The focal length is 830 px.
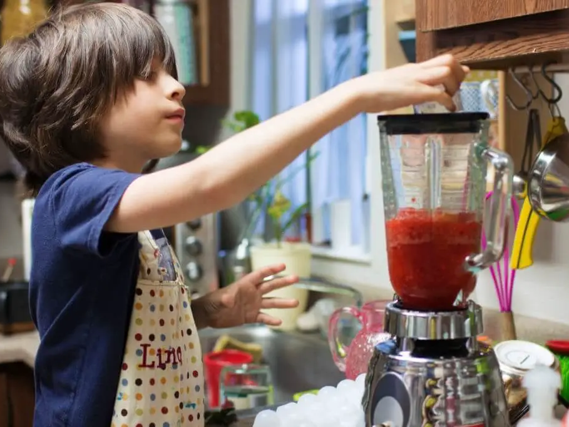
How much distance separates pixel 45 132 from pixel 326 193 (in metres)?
1.30

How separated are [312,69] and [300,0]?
0.69 ft

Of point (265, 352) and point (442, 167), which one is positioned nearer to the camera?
point (442, 167)

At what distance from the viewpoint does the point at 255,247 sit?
2.27 meters

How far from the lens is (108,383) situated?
1029 millimetres

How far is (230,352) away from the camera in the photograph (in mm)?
2005

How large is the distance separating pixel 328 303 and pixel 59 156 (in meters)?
1.06

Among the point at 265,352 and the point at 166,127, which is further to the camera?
the point at 265,352

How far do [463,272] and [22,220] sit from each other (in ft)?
7.04

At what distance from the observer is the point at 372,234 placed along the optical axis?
203 cm

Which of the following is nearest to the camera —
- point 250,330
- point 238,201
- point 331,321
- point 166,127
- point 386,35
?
point 238,201

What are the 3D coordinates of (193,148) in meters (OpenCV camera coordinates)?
(-0.30, -0.21, 2.69)

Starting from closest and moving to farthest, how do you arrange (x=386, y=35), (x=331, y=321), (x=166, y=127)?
(x=166, y=127) < (x=331, y=321) < (x=386, y=35)

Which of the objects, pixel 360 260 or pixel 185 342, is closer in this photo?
pixel 185 342

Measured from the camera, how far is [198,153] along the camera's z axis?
242 centimetres

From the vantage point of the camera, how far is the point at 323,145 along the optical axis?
7.62 feet

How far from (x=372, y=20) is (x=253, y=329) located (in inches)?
33.4

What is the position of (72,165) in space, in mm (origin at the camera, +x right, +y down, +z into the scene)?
(-253, -57, 994)

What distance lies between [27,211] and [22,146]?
121 cm

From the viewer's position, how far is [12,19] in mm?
2420

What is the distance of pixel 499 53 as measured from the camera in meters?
1.13

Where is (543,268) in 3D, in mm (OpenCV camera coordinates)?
(473, 100, 1526)

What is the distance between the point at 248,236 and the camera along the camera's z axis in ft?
7.97
